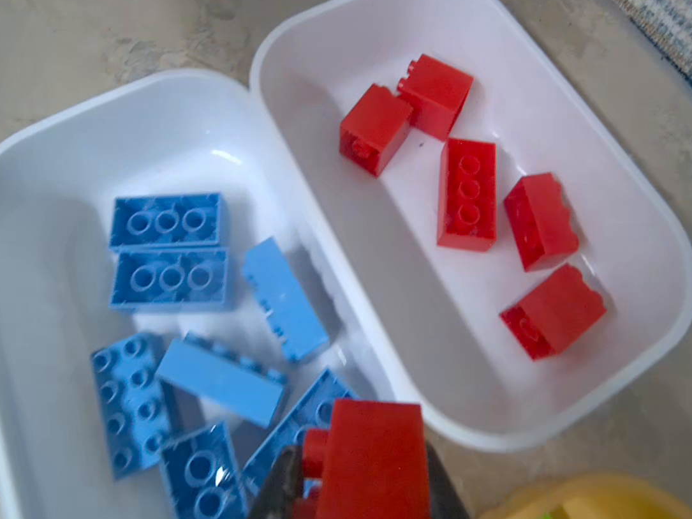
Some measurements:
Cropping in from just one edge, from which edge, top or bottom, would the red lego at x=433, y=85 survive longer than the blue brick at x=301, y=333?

bottom

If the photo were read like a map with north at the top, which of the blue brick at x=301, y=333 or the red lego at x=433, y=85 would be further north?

the red lego

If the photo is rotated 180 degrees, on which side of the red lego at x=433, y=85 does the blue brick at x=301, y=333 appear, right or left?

right

